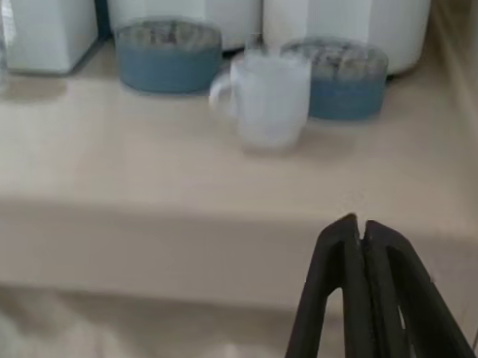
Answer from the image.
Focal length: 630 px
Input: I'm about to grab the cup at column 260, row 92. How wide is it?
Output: Approx. 8.9 centimetres.
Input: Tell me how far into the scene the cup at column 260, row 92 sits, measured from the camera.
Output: Approx. 56.0 centimetres.
